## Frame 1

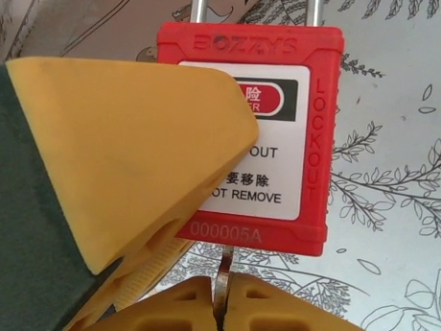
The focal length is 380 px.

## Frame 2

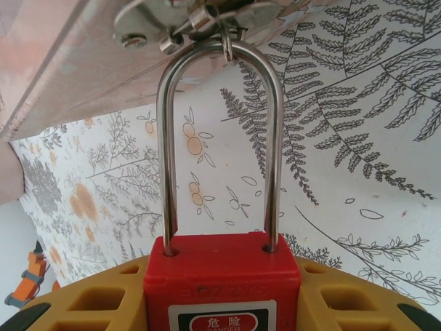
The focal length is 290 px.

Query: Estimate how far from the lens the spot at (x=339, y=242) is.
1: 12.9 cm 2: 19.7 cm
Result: 1
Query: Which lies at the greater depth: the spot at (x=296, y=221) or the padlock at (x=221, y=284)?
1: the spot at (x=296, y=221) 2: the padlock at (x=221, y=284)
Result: 1
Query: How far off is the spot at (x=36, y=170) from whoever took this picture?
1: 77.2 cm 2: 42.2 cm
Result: 2
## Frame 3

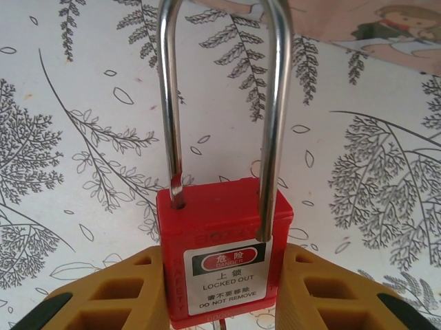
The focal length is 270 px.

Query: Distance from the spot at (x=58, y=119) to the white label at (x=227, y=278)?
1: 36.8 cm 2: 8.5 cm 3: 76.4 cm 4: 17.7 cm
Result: 2
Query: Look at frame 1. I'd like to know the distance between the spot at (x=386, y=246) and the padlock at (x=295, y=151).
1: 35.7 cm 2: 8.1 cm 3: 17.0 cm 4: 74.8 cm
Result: 2
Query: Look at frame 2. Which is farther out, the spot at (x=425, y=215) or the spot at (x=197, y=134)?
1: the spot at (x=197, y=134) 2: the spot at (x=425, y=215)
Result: 1
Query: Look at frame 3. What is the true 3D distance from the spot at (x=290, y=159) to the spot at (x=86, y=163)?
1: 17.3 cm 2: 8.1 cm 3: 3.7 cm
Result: 2
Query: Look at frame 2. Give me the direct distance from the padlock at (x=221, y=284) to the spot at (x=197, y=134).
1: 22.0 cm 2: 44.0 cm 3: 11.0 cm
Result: 3
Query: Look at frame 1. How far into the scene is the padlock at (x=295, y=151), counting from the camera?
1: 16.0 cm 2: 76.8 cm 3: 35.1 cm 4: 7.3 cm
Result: 4
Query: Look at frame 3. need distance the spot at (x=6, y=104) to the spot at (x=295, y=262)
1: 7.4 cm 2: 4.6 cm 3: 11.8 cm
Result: 3
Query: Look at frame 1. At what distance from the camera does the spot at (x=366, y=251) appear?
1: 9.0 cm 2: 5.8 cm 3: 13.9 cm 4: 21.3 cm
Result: 3
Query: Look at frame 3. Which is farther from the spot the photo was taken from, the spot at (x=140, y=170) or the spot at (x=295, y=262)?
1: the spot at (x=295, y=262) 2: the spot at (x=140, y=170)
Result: 2
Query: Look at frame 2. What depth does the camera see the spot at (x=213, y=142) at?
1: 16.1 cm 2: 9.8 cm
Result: 1
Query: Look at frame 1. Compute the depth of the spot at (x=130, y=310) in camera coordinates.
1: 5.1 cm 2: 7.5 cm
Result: 2
